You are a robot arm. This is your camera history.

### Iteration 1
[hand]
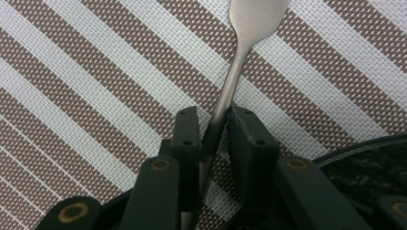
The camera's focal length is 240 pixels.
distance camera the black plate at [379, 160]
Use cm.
9.0
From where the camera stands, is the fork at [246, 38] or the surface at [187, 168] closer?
surface at [187, 168]
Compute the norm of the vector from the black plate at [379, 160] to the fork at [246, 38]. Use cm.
6.9
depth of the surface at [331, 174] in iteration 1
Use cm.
9.1

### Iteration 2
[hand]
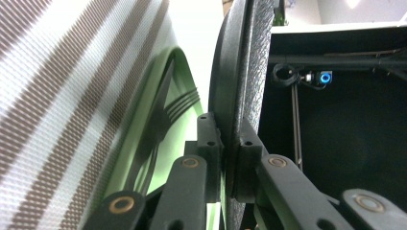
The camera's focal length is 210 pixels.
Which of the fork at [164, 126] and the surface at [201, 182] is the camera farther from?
fork at [164, 126]
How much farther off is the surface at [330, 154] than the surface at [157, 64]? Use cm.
120.5
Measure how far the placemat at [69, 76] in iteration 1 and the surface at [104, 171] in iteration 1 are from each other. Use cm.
4.9
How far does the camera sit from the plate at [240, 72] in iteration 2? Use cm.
7.8
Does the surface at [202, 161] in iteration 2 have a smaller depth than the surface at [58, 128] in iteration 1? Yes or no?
yes
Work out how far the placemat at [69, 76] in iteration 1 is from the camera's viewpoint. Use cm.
11.2
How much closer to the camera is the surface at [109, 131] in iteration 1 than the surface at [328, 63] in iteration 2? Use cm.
144.7
